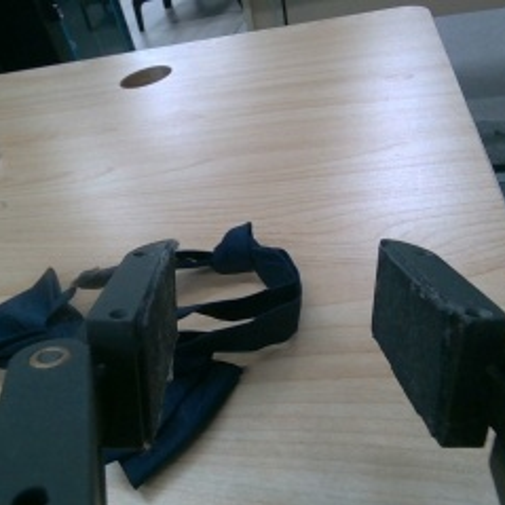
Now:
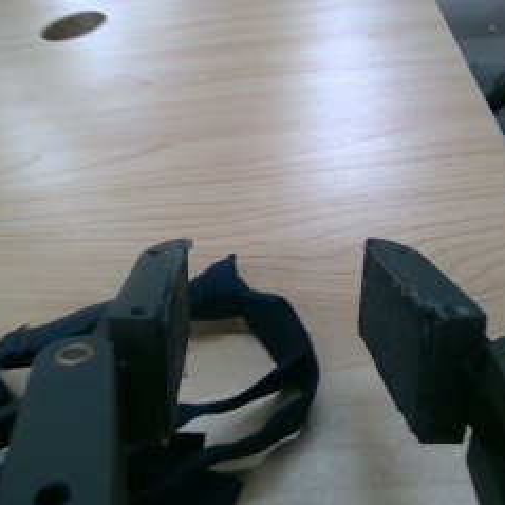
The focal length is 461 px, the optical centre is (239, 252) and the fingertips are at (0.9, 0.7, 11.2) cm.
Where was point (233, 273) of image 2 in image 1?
[249, 236]
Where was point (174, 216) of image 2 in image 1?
[211, 207]
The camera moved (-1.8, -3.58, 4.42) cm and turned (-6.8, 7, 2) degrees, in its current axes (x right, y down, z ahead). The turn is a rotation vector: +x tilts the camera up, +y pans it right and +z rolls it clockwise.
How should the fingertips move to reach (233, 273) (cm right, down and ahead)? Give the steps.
In image 1: (249, 236)
Lens distortion: small
Corrected for the turn = (249, 236) rotated by (6.8, -7, -2) degrees = (191, 181)
Shift in y = 181 - 273 = -92 px
Pixels from centre = 181 - 252 = -71 px
Depth = (focal length * move down - pixels from centre * move ahead) / shift = (461 * (-3.58) - (-71) * 4.42) / (-92) = (-1650.38 - (-313.82)) / (-92) = -1336.56 / (-92) = 14.5 cm
Right of the camera = (x - centre x) * depth / focal length = (233 - 239) * 14.5 / 461 = -0.2 cm
Down from the camera = (y - centre y) * depth / focal length = (273 - 252) * 14.5 / 461 = 0.7 cm
Offset = (right, down, depth) - fingertips = (-0.2, 0.7, 14.5) - (0.9, 0.7, 11.2) = (-1.1, 0.0, 3.3) cm
Between the fingers? no
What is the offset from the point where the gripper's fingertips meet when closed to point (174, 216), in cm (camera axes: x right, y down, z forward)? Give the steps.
In image 1: (211, 207)
Lens distortion: small
Corrected for the turn = (211, 207) rotated by (6.8, -7, -2) degrees = (150, 152)
Shift in y = 152 - 216 = -64 px
Pixels from centre = 152 - 252 = -100 px
Depth = (focal length * move down - pixels from centre * move ahead) / shift = (461 * (-3.58) - (-100) * 4.42) / (-64) = (-1650.38 - (-442)) / (-64) = -1208.38 / (-64) = 18.9 cm
Right of the camera = (x - centre x) * depth / focal length = (174 - 239) * 18.9 / 461 = -2.7 cm
Down from the camera = (y - centre y) * depth / focal length = (216 - 252) * 18.9 / 461 = -1.5 cm
Offset = (right, down, depth) - fingertips = (-2.7, -1.5, 18.9) - (0.9, 0.7, 11.2) = (-3.6, -2.2, 7.7) cm
Between the fingers? no
